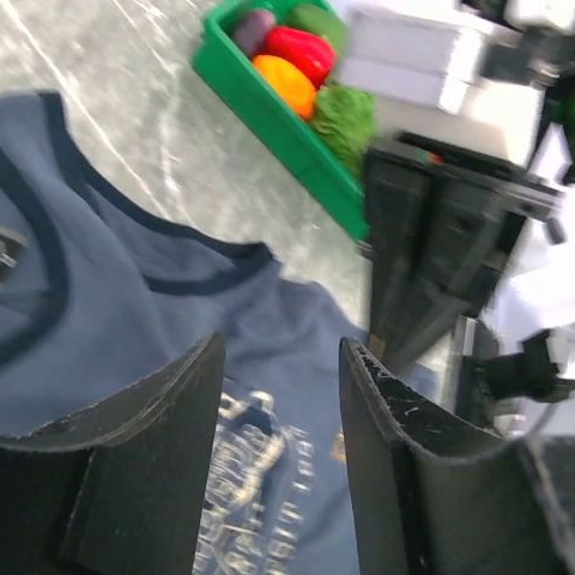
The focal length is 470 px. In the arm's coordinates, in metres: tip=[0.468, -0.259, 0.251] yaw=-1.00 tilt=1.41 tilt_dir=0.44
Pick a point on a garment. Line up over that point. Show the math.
Garment: pixel (278, 503)
Going straight down, the gripper lands at: (70, 438)
Offset right in the image ≈ 0.175 m
Offset up in the image ≈ -0.031 m
Image right, in the arm's axes = (cos(yaw), sin(yaw)) = (cos(-1.00), sin(-1.00)) = (0.540, -0.841)
Image up, in the arm's axes = (-sin(yaw), cos(yaw)) = (0.841, 0.540)
Move = offset right × image right + offset up × image up = 0.175 × (0.540, -0.841) + (-0.031) × (0.841, 0.540) = (0.068, -0.164) m
Goal = tip + move = (0.468, -0.259) + (0.068, -0.164) = (0.536, -0.423) m
Distance to move = √(0.068² + (-0.164)²) = 0.178 m
Already lined up (within 0.02 m)? 0.178 ≥ 0.02, so no
